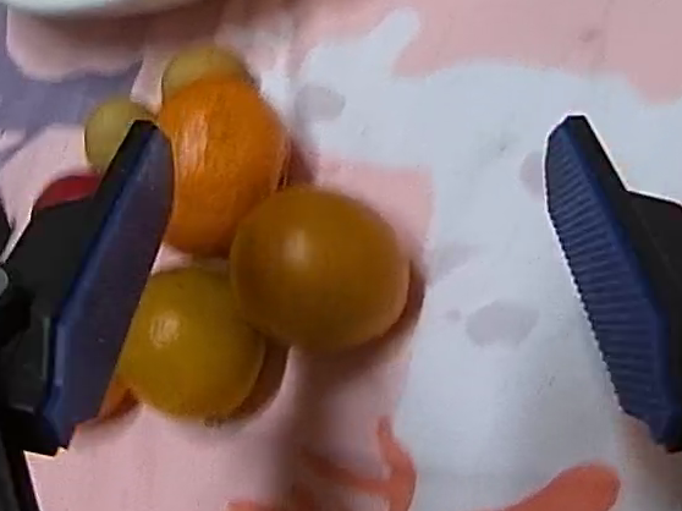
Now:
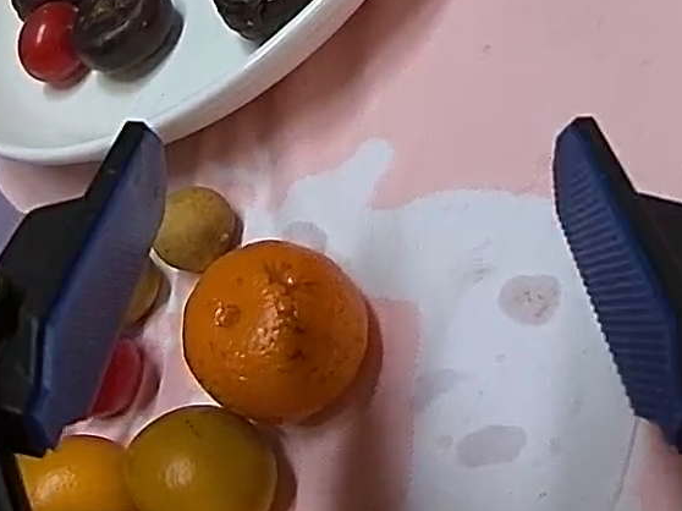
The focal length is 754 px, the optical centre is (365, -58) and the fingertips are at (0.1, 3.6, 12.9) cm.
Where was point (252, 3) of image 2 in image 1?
out of view
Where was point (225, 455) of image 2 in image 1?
[217, 314]
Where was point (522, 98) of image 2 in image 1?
out of view
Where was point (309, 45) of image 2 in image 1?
out of view
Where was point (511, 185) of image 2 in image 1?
[538, 61]
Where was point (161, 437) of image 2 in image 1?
[152, 291]
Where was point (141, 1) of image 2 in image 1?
out of view
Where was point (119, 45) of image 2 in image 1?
out of view
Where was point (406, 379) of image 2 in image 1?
[416, 251]
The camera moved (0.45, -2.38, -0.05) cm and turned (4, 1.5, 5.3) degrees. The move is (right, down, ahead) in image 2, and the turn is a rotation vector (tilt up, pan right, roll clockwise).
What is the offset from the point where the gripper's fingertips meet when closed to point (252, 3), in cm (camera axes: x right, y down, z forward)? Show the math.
Same point in image 1: out of view, so can't triangulate
Estimated depth ≈ 23.1 cm
Right of the camera = (x - centre x) × depth / focal length = (252 - 365) × 23.1 / 754 = -3.5 cm
Down from the camera = (y - centre y) × depth / focal length = (3 - (-58)) × 23.1 / 754 = 1.9 cm
From the fingertips = (right, down, depth) - fingertips = (-3.5, 1.9, 23.1) - (0.1, 3.6, 12.9) = (-3.6, -1.7, 10.2) cm
Between the fingers? no
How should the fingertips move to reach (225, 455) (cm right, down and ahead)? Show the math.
Same point in image 1: (217, 314)
Lens distortion: too large to triangulate
Estimated depth ≈ 13.9 cm
Right of the camera ≈ -3.2 cm
Down from the camera ≈ 11.6 cm
From the fingertips = (right, down, depth) - fingertips = (-3.2, 11.6, 13.9) - (0.1, 3.6, 12.9) = (-3.3, 8.0, 1.0) cm
Between the fingers? no
